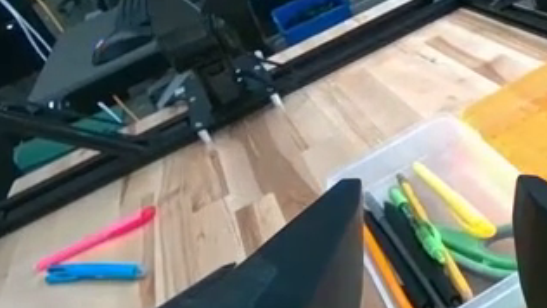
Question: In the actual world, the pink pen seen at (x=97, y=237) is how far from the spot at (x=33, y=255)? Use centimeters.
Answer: 9.8 centimeters

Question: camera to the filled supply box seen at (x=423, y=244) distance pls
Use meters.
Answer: 0.405 meters

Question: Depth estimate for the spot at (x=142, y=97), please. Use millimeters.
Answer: 1119 millimeters

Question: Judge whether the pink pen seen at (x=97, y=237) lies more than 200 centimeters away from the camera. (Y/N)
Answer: N

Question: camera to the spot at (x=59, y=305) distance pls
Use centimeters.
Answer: 60.4 centimeters

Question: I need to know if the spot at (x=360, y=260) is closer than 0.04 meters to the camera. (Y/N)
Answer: N

